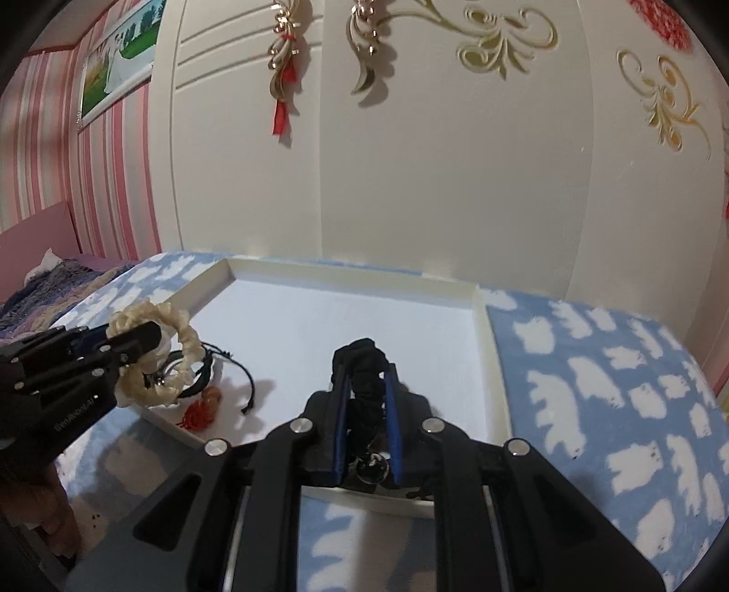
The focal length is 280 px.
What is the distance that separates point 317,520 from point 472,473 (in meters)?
0.12

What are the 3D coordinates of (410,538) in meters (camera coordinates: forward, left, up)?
(0.112, -0.025, -0.133)

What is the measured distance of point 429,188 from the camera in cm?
34.3

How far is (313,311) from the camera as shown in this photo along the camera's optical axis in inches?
11.91

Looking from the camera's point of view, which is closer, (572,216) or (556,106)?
(556,106)

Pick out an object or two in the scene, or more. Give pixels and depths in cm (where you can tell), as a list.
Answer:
- cream scrunchie [182, 337]: 15.3 cm
- red tassel [198, 412]: 16.7 cm
- black scrunchie [365, 364]

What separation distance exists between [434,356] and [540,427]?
11.7 centimetres

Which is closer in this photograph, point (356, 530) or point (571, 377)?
point (356, 530)

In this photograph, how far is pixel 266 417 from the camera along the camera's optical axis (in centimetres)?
18.3

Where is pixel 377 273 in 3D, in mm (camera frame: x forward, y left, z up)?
(318, -14, 29)

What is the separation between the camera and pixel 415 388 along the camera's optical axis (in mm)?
214

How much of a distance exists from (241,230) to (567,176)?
520 millimetres

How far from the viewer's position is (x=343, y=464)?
0.07 meters

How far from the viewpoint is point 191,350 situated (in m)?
0.15

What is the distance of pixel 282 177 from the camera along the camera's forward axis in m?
0.38

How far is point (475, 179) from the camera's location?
1.068 feet

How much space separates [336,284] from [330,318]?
2.19 inches
